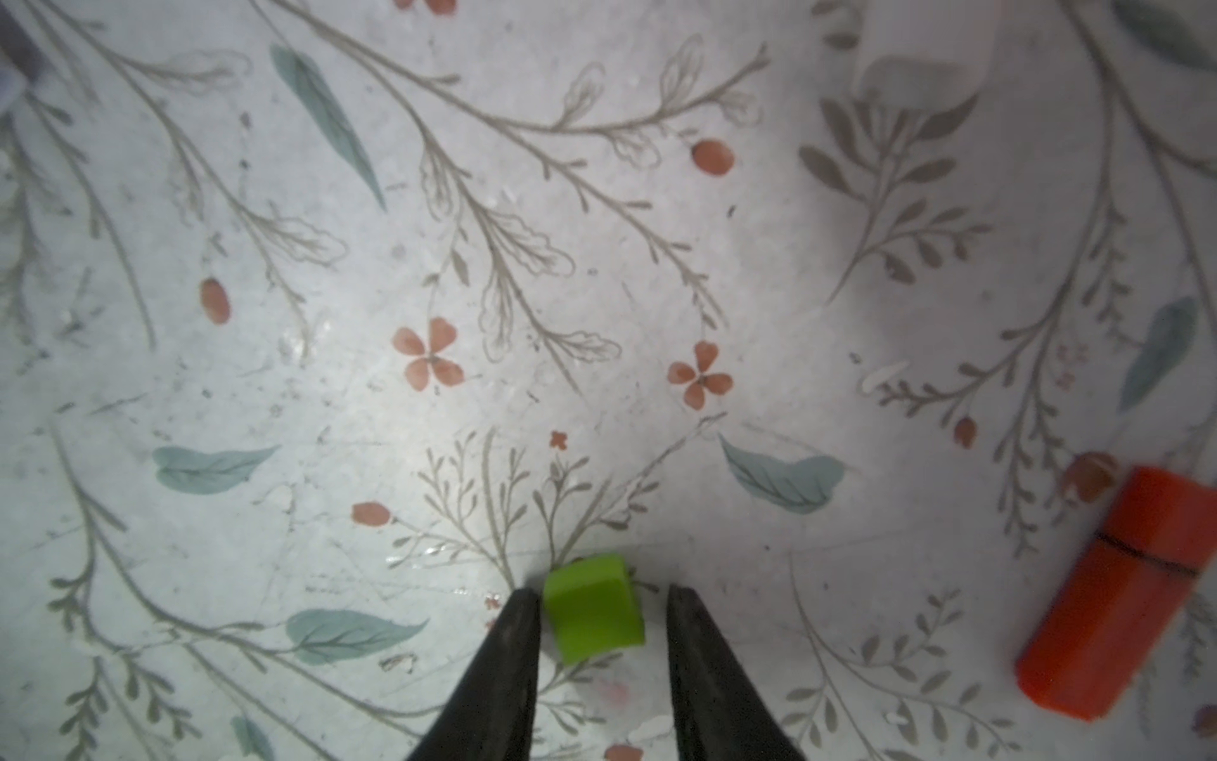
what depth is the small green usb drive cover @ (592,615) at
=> 8.9 centimeters.
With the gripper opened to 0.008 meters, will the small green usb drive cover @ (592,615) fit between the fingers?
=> No.
